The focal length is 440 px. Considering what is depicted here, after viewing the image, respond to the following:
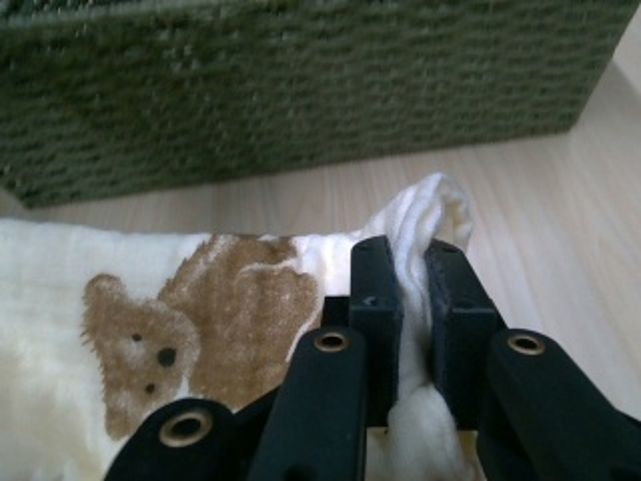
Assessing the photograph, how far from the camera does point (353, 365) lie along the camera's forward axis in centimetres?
6.5

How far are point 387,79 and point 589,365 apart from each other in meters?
0.184

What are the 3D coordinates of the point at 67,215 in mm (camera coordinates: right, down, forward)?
(-164, -16, 298)

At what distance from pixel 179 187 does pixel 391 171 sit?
0.143 metres

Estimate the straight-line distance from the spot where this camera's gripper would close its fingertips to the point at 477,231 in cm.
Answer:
16.5

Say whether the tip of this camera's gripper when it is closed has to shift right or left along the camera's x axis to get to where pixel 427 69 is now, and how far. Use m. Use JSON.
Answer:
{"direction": "right", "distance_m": 0.040}

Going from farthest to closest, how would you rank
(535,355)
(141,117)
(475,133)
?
1. (475,133)
2. (141,117)
3. (535,355)

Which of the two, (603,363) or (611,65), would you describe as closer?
(603,363)

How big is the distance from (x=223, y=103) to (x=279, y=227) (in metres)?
0.079

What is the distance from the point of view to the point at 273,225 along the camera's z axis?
0.276m

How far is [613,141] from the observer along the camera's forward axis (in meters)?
0.280

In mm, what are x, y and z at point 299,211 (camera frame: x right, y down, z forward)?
(-13, -18, 280)

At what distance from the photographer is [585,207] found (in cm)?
25.5

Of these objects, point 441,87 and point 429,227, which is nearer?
point 429,227

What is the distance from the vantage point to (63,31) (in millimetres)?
199

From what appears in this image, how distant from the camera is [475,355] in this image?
0.246 ft

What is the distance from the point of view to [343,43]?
0.218 m

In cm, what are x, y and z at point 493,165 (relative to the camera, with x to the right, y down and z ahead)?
(11.6, -5.0, 28.2)

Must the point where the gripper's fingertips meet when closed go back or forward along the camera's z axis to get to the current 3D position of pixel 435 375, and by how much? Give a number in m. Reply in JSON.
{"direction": "back", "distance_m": 0.029}

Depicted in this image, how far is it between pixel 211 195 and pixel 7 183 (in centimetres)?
11.8

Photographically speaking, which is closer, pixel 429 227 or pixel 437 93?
pixel 429 227

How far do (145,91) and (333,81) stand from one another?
3.84 inches

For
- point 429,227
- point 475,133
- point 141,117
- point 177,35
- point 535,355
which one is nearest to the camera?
point 535,355

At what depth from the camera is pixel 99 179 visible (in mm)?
281

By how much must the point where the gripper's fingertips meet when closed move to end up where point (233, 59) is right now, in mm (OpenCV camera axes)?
(-62, -98, 108)

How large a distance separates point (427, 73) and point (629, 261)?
158 mm

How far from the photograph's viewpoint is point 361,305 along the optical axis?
76 millimetres
